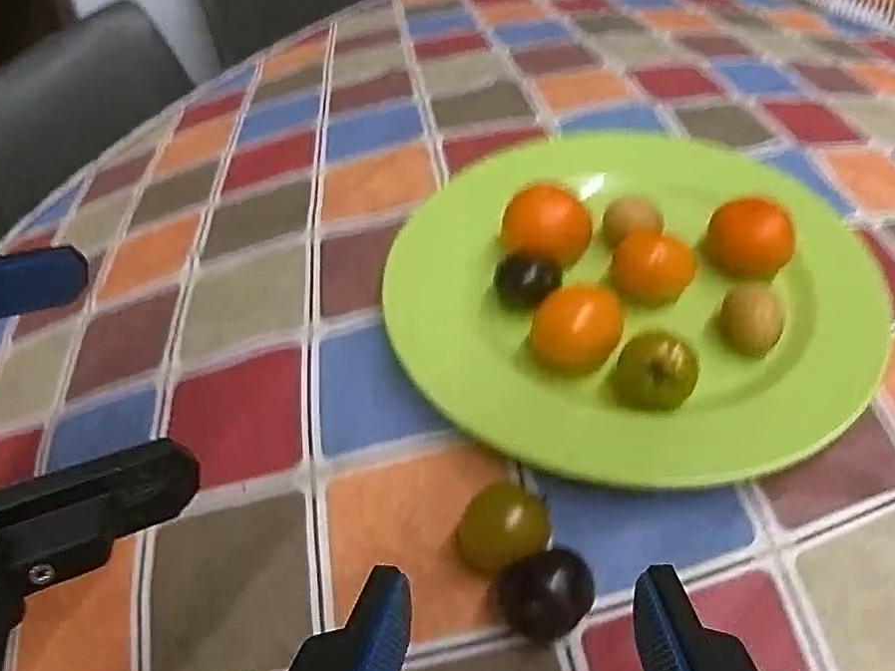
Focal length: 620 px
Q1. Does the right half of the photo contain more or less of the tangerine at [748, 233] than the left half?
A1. more

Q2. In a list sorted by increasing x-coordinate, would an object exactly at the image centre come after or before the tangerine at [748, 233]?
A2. before

